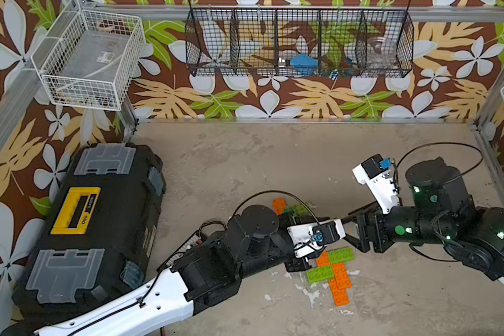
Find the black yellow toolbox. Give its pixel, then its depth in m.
(93, 250), 0.744 m
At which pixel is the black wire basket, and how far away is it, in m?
(351, 36), 0.988 m
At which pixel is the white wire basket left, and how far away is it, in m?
(86, 59), 0.868 m
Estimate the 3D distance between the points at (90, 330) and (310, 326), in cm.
51.5
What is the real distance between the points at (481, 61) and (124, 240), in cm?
108.0
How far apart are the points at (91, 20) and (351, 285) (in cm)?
92.8
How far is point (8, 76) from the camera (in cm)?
72.0
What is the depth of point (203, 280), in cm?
51.5
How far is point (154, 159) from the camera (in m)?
0.96
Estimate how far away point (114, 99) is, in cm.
80.7
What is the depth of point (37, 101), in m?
0.81
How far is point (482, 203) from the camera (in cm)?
103.6
